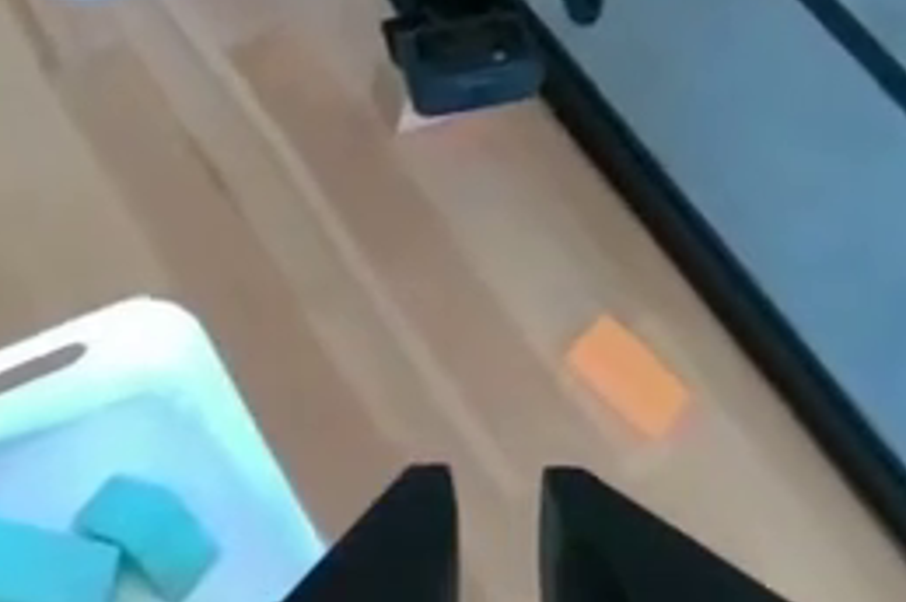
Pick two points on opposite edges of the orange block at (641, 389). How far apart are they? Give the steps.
Actual span ≈ 6.3 cm
Opposite edges: (584, 332), (673, 421)
Apparent span = sqrt((673 - 584)^2 + (421 - 332)^2) = 126 px
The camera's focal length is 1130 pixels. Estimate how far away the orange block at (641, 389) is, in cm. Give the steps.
Distance = focal length * actual span / apparent span = 1130 * 6.3 / 126 = 56.5 cm
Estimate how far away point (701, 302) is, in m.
0.61
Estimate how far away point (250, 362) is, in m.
0.54
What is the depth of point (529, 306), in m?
0.59
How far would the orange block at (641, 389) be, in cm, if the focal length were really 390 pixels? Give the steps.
Distance = focal length * actual span / apparent span = 390 * 6.3 / 126 = 19.5 cm
